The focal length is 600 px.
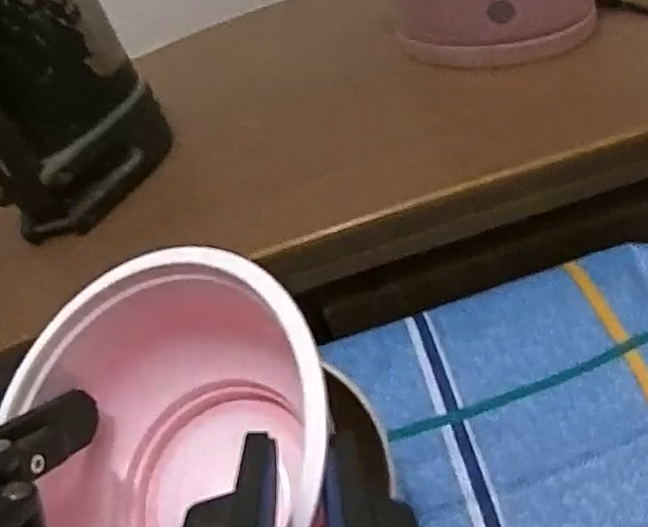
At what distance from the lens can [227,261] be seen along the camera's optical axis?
5.94 inches

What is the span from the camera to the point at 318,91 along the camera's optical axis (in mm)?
376

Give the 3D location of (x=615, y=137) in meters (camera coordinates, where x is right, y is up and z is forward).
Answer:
(0.139, 0.061, 0.255)

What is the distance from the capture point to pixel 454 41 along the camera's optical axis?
336 mm

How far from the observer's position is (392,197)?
0.881 feet

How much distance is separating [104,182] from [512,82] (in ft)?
0.80

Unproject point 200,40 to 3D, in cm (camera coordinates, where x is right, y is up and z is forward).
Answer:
(-11.9, 22.2, 54.9)

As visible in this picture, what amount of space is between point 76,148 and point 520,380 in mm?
262

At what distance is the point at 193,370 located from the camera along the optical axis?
0.18 m

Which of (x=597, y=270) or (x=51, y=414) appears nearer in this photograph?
(x=51, y=414)

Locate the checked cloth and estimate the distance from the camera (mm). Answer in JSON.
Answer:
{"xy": [602, 465], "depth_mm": 192}

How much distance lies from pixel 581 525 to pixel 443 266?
14.3 cm

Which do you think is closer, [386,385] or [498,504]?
[498,504]

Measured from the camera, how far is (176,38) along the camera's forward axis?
1.911ft

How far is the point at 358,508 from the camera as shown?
9.4 centimetres

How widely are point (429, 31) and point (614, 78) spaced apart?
0.380 feet

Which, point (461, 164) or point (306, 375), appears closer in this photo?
point (306, 375)

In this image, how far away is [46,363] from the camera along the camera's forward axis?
170mm

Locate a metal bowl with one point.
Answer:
[364,426]
